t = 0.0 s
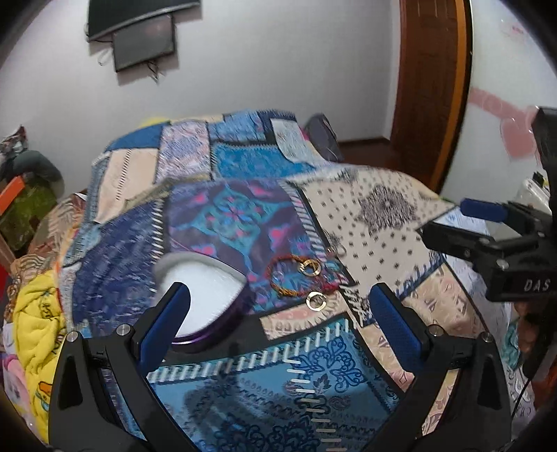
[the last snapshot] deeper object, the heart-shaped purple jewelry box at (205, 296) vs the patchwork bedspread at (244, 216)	the patchwork bedspread
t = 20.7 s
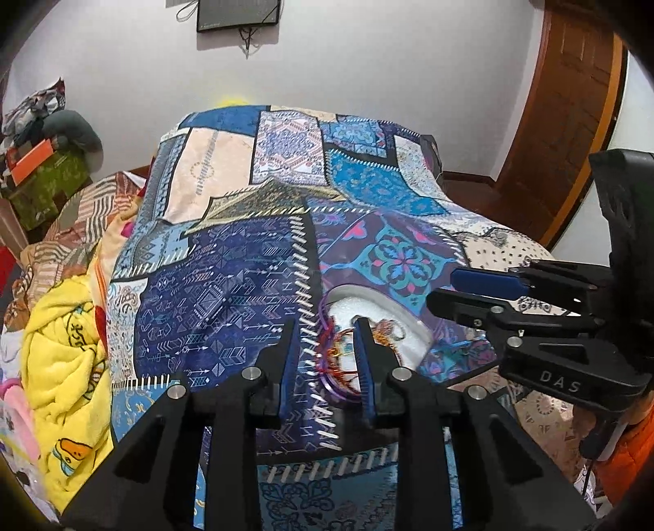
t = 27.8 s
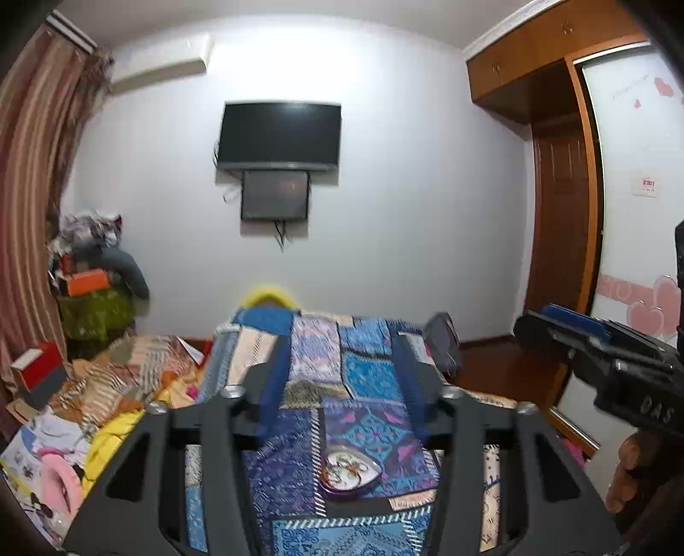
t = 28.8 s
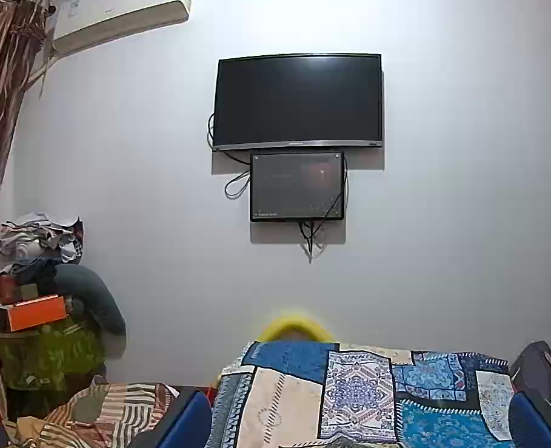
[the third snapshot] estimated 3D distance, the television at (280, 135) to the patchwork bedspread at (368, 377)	1359 millimeters
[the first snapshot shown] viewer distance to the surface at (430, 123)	1354 millimeters
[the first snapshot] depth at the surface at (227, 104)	1263 millimeters
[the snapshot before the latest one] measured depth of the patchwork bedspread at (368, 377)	781 millimeters
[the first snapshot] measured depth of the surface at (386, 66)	1439 millimeters
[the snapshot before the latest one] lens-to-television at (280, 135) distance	1362 millimeters
